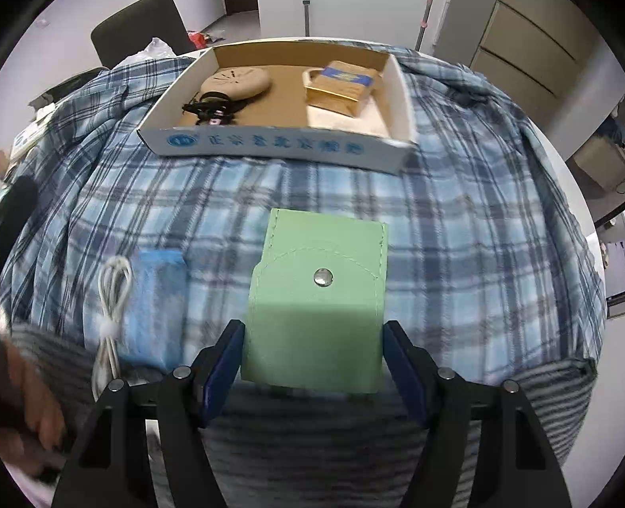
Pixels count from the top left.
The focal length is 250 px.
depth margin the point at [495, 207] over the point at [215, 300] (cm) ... 3.6
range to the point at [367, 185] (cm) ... 19.0
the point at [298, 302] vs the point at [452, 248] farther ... point at [452, 248]
